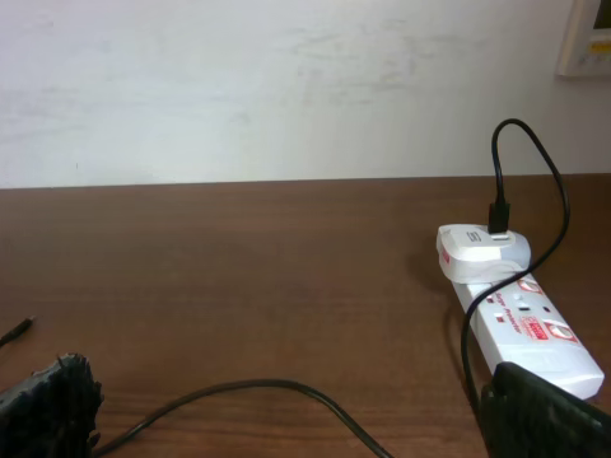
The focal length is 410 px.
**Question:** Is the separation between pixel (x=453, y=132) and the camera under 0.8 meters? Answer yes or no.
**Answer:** Yes.

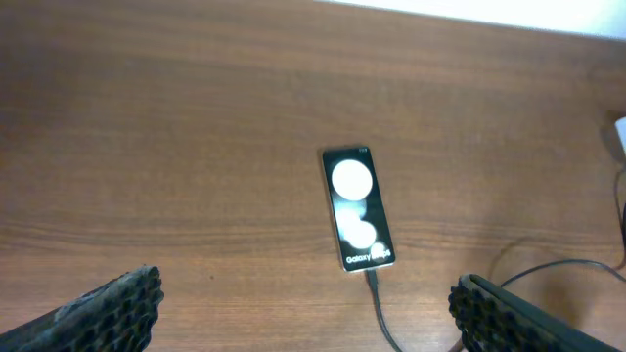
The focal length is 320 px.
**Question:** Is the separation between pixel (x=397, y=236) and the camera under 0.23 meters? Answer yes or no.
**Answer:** No.

